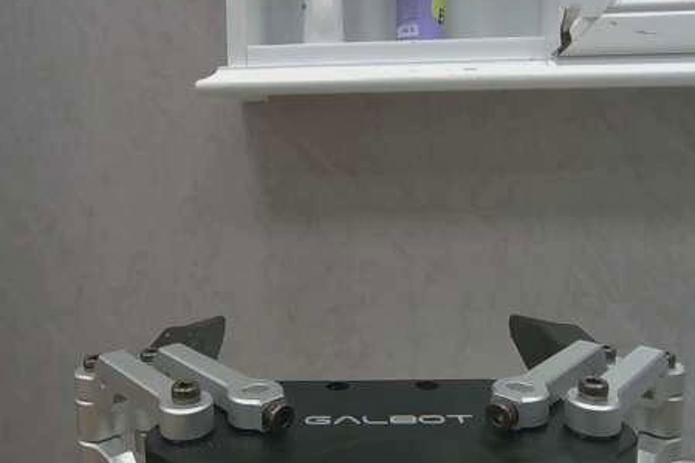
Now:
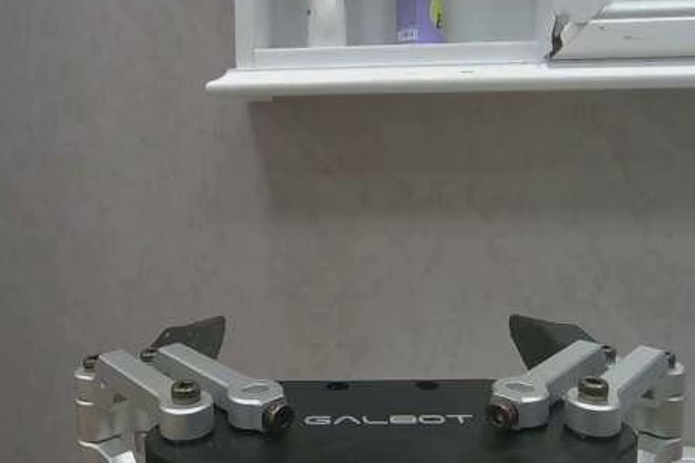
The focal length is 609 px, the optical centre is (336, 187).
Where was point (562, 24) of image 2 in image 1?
[571, 18]
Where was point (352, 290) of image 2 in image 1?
[350, 297]
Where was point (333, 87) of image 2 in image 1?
[329, 85]
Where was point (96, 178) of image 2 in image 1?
[85, 181]
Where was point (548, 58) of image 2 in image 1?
[556, 54]
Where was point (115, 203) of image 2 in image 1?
[104, 206]
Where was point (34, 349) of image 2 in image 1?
[22, 357]
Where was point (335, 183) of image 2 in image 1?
[332, 185]
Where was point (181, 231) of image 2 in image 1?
[173, 235]
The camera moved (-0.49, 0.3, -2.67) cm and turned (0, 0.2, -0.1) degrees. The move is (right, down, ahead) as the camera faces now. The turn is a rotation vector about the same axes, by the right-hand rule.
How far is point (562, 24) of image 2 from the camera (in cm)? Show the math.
Same point in image 1: (571, 18)
Lens distortion: small
Corrected for the turn = (571, 18) rotated by (0, -0.2, 0.1) degrees = (569, 19)
Parallax in x = 569 - 562 = 7 px, too small to triangulate
Depth ≈ 50.5 cm
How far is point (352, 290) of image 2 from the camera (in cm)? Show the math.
Same point in image 1: (350, 297)
Lens distortion: small
Corrected for the turn = (350, 297) rotated by (0, -0.2, 0.1) degrees = (348, 297)
Parallax in y = 297 - 290 = 7 px, too small to triangulate
Depth ≈ 66.8 cm
